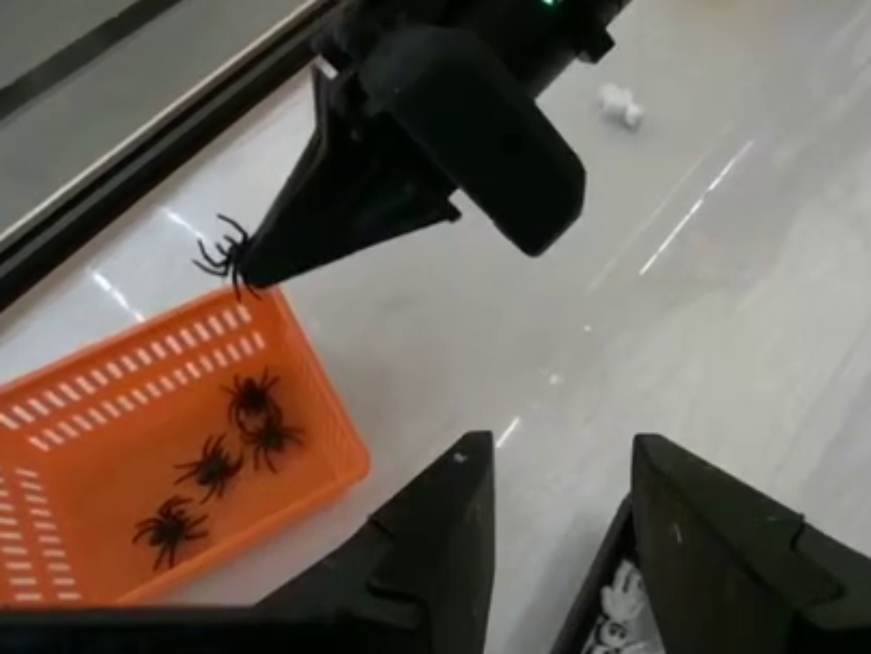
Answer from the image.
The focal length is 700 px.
> Which lateral side of the fingertips, as seen in the photo, is the black spider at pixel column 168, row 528 on?
left
> Which lateral direction should the end effector move to get clear of the orange tray at pixel column 63, row 446?
right
